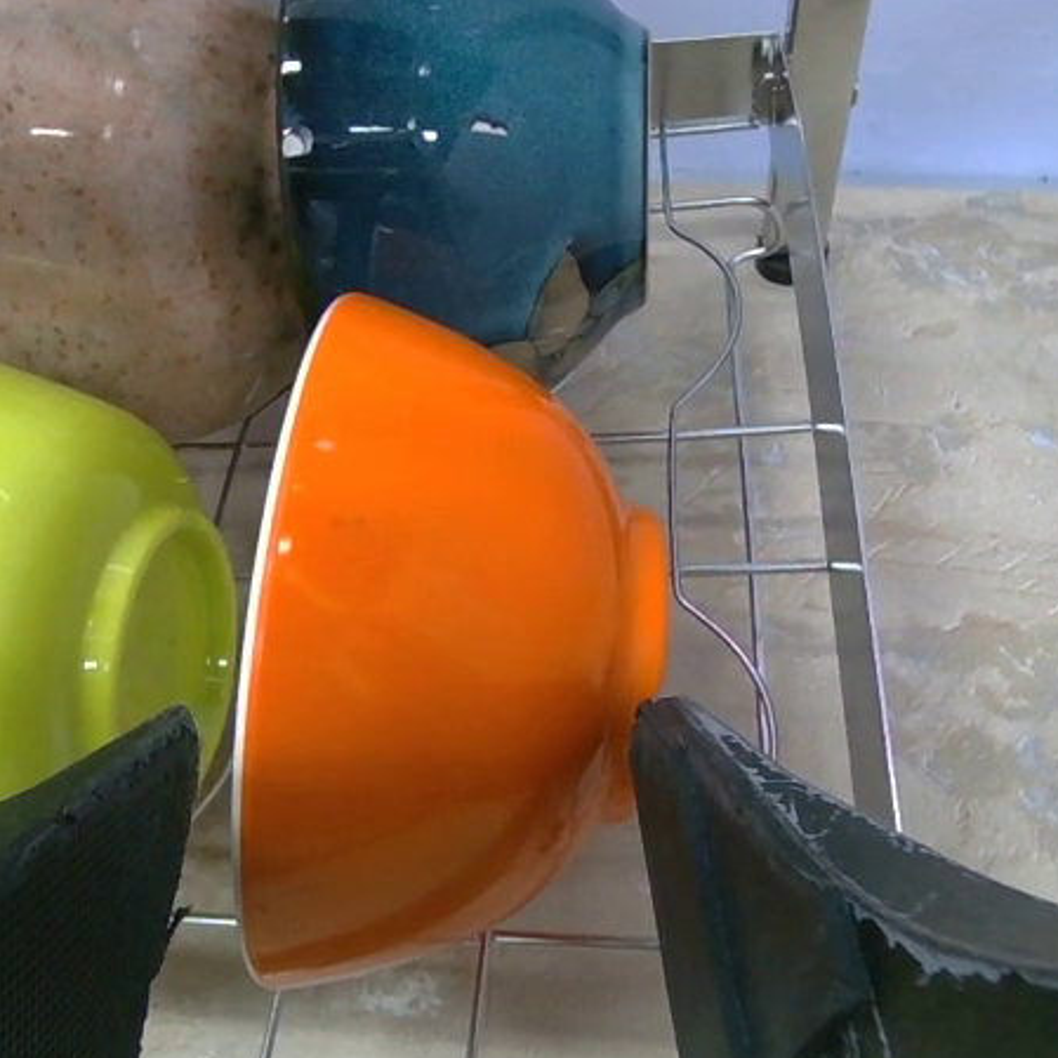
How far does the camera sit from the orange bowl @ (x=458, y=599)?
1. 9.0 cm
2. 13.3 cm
2
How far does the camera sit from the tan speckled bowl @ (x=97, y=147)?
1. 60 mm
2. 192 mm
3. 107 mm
2
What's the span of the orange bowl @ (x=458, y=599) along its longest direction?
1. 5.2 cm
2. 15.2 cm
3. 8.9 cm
3
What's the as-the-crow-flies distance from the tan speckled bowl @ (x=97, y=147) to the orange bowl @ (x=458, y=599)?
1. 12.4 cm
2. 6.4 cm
1
